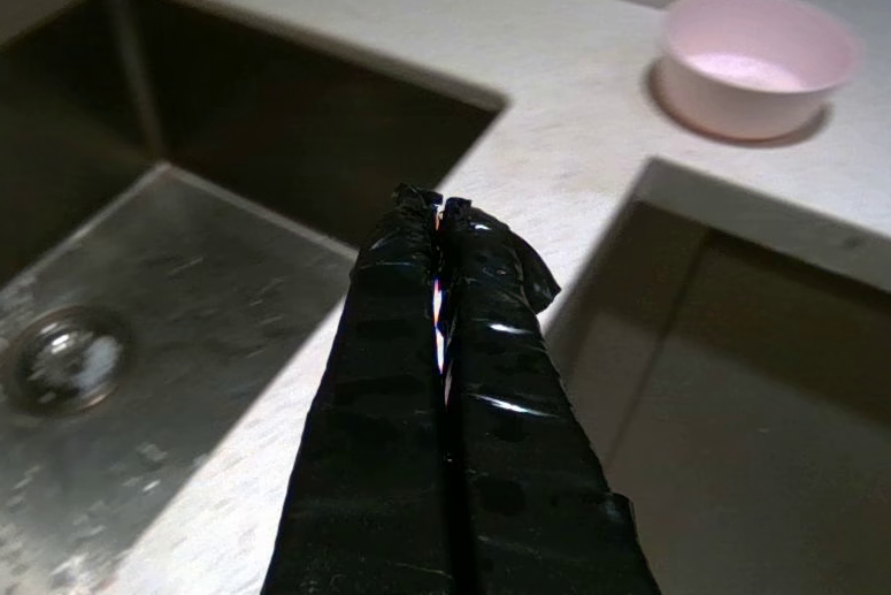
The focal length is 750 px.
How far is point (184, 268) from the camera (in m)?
0.714
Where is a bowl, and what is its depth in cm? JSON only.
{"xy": [758, 60], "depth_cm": 53.6}
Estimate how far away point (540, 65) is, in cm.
54.4
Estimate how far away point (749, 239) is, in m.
0.479
